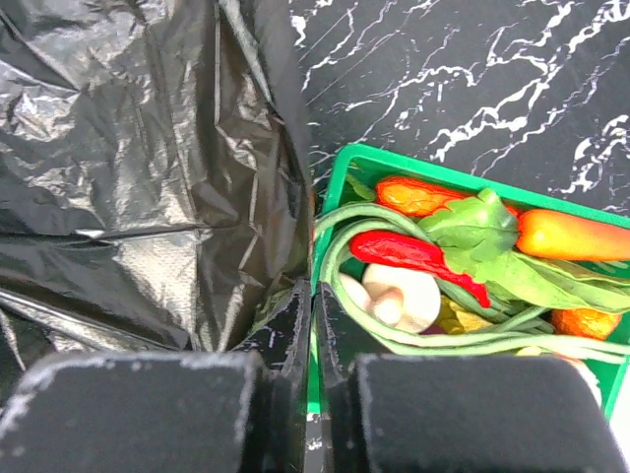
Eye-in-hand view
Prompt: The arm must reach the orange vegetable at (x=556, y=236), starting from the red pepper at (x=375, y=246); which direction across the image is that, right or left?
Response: right

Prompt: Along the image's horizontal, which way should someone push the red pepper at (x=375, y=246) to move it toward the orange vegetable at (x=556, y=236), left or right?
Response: right

